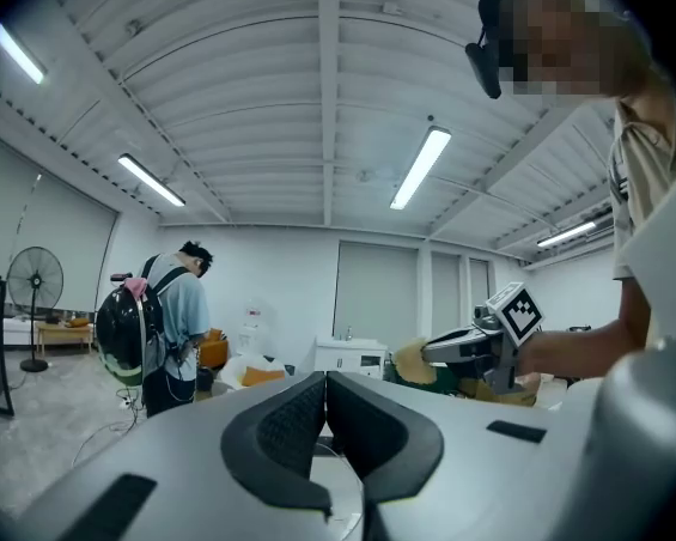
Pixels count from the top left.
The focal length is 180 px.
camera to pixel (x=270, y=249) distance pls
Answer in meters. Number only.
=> 3.174
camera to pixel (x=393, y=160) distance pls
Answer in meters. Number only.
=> 1.919
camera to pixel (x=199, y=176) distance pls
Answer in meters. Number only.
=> 2.068
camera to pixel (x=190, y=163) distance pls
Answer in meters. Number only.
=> 1.798
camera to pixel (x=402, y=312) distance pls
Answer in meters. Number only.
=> 3.211
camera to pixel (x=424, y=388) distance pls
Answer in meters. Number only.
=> 2.153
